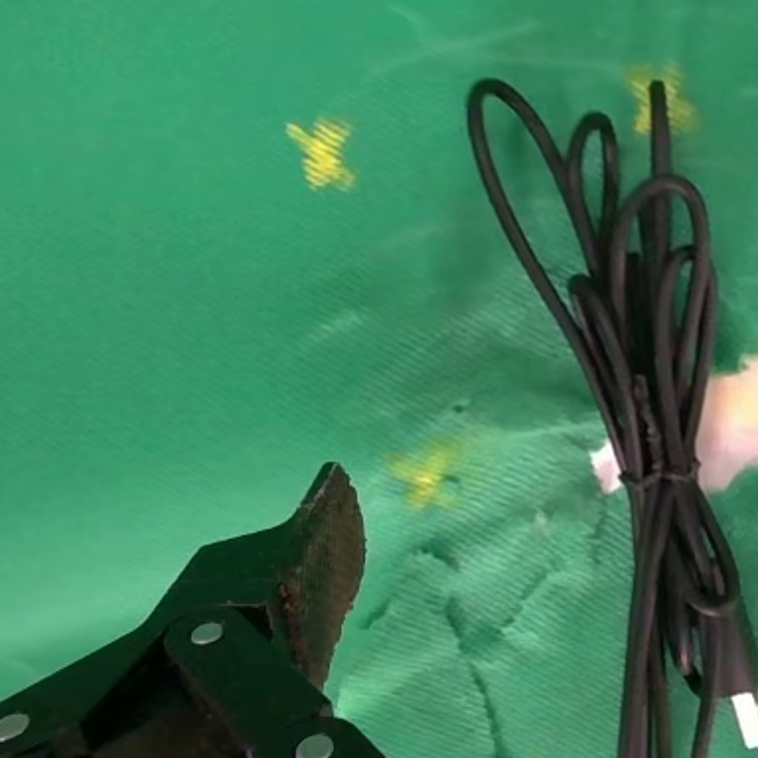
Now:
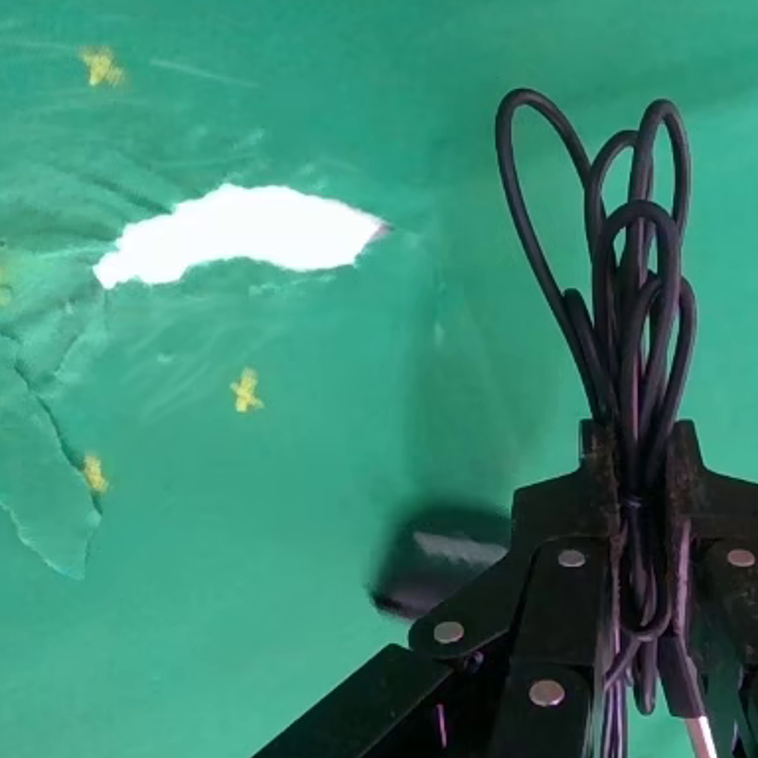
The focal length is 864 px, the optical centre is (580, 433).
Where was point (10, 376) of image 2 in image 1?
[437, 624]
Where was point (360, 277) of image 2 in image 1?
out of view
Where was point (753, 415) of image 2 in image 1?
out of view
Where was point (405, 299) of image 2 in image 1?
out of view
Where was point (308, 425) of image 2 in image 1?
out of view
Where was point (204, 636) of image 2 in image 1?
out of view
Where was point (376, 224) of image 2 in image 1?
out of view
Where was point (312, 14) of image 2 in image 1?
out of view
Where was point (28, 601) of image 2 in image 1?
out of view
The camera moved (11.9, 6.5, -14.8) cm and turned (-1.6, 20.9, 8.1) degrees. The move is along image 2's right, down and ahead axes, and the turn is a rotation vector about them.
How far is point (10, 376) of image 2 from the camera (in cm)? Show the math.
Match in image 1: (437, 624)
Lens distortion: small
Corrected for the turn = (437, 624) rotated by (1.6, -20.9, -8.1) degrees = (111, 667)
Parallax in y = 667 - 376 = 291 px
Pixels from centre = 667 - 433 = 234 px
Depth = (focal length * move down - pixels from centre * move ahead) / parallax = (864 * 6.5 - 234 * (-14.8)) / 291 = (5616 - (-3463.2)) / 291 = 9079.2 / 291 = 31.2 cm
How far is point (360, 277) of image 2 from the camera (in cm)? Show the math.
Match in image 1: out of view, so can't triangulate
Estimated depth: about 34.5 cm
